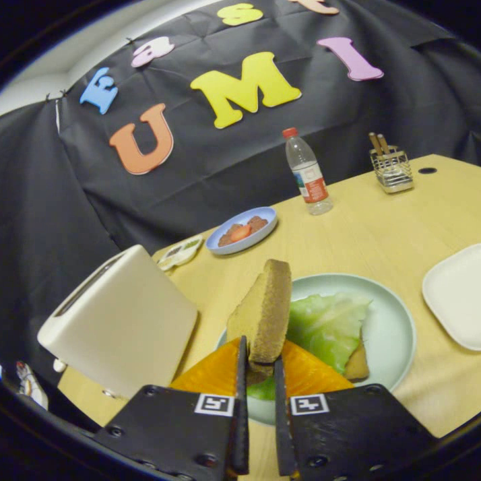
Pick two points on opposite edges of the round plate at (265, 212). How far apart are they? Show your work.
True size ≈ 20.9 cm
Opposite edges: (207, 247), (276, 215)
Apparent size = √((276 - 207)² + (247 - 215)²) = 76 px
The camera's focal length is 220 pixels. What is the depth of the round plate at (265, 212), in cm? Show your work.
Depth = focal length · true size / apparent size = 220 · 20.9 / 76 = 60.5 cm
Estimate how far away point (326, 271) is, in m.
0.317
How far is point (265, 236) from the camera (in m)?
0.502
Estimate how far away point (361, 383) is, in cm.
13.5
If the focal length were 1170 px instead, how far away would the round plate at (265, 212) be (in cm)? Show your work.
Depth = focal length · true size / apparent size = 1170 · 20.9 / 76 = 321.8 cm
